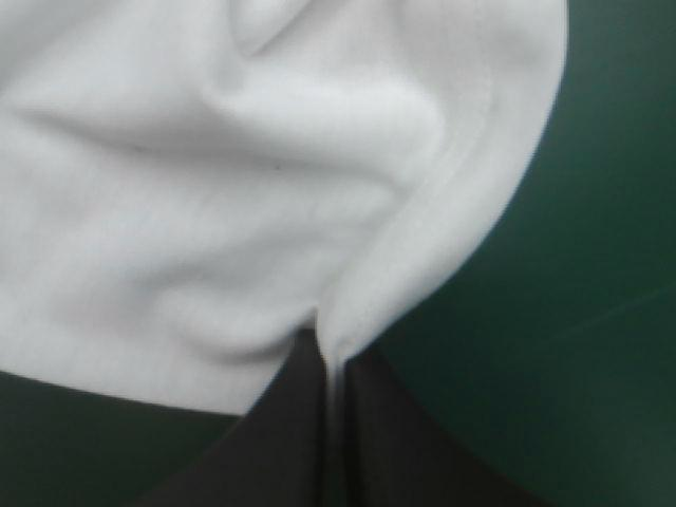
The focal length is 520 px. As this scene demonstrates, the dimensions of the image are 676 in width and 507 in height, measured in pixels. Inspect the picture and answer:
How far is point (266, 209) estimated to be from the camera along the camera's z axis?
0.346ft

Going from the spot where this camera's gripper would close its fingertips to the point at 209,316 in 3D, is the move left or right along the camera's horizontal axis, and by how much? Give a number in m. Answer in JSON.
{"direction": "left", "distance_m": 0.028}

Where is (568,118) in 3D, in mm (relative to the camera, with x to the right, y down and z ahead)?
(46, -21, 104)

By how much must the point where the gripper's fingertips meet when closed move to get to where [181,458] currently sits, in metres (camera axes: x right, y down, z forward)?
(-0.037, 0.022, 0.001)

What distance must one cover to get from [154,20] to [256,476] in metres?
0.081

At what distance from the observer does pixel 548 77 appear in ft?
0.329

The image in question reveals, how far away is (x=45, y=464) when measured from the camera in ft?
0.401

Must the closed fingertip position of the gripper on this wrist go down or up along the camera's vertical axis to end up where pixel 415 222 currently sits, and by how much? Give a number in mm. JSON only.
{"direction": "up", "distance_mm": 33}

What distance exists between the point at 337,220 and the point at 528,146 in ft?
0.132

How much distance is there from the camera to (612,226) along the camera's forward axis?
0.109m

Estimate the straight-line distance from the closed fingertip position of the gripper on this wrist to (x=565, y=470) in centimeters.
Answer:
5.8

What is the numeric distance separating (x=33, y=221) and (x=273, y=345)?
0.055 meters

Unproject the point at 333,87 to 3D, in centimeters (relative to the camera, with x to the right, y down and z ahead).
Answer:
(0.0, -2.7, 10.2)

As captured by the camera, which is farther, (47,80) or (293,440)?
(47,80)

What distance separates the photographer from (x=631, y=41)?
0.330 feet

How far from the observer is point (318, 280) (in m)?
0.111

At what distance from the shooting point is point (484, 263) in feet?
0.362

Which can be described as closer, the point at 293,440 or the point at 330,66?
the point at 293,440

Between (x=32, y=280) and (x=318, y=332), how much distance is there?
60mm

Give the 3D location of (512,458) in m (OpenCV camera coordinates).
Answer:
(0.041, 0.054, 0.122)

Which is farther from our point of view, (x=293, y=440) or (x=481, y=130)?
(x=481, y=130)

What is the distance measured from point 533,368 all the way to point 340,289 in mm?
47

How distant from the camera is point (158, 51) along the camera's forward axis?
0.324ft

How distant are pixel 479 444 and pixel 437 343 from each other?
0.027 meters

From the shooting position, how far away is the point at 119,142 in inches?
4.10
